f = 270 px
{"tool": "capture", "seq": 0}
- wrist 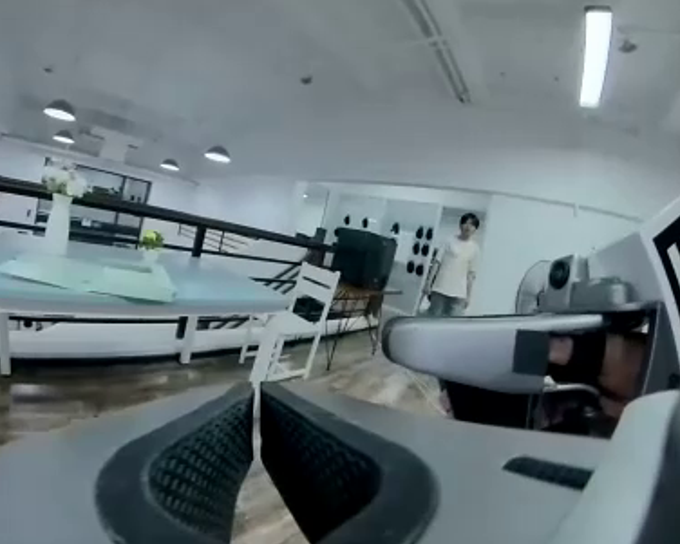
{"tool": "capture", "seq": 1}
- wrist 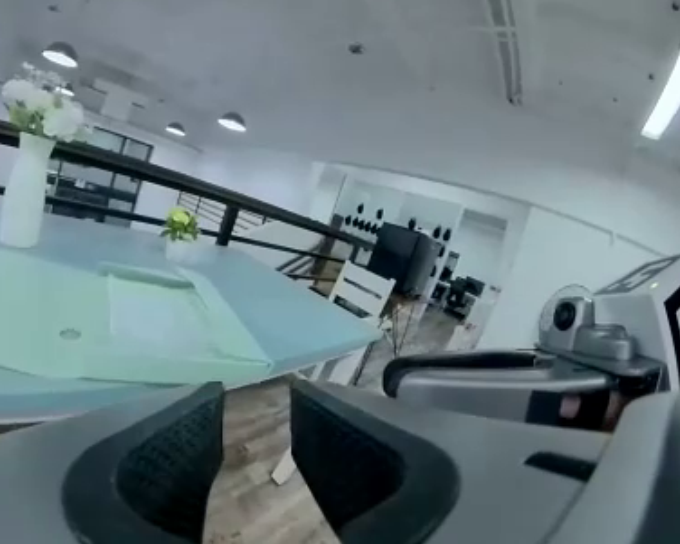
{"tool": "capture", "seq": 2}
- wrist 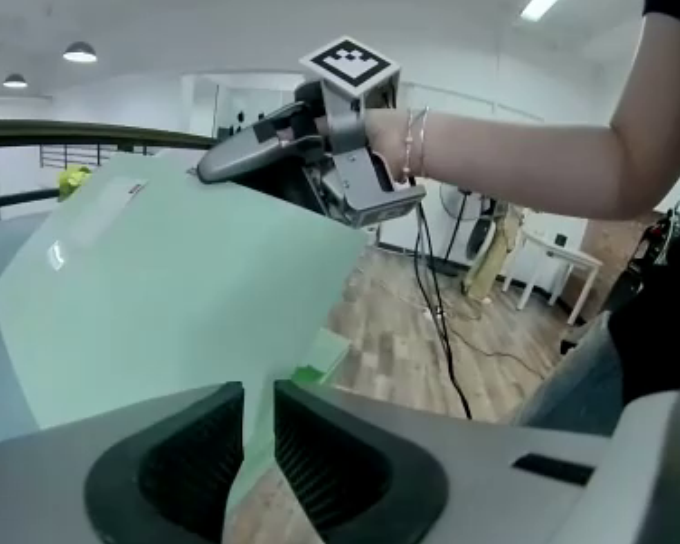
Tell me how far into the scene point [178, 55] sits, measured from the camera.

2.82 m

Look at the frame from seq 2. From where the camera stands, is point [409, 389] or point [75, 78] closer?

Point [409, 389]

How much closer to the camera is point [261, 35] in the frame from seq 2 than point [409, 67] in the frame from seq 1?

0.55 m

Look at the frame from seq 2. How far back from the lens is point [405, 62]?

3.06 m

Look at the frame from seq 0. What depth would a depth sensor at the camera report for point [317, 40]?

2.85 m

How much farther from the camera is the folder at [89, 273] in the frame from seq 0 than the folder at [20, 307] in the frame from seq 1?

0.43 m

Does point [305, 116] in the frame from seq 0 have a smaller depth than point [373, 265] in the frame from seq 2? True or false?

False

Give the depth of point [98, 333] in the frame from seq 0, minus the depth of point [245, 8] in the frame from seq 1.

-1.07 m

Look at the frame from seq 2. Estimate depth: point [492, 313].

2.86 m

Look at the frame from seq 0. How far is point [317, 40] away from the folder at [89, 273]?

3.75 m

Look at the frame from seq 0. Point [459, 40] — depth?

2.40 m

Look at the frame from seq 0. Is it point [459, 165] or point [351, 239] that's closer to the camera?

Point [351, 239]

